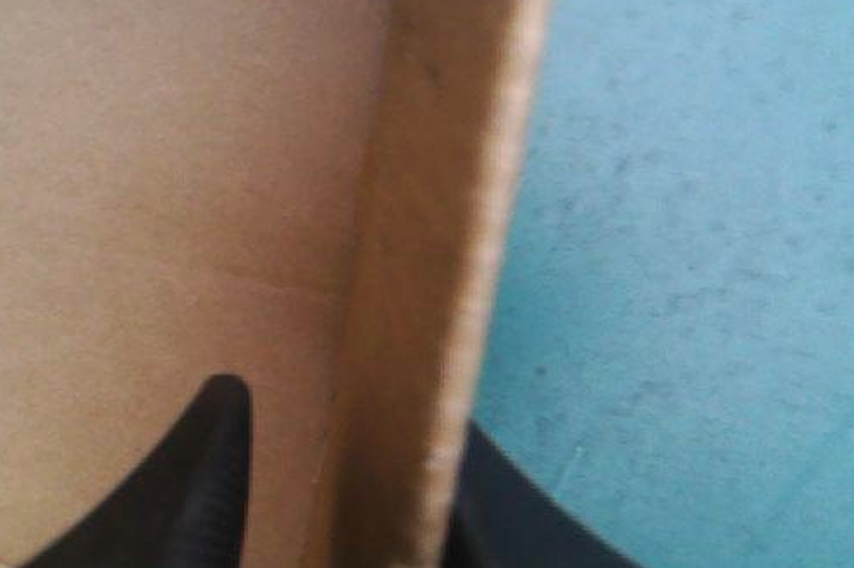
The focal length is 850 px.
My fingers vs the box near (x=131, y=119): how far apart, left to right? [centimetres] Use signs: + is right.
-4.1
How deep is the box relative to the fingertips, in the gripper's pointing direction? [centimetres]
8.1
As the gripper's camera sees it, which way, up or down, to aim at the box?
up
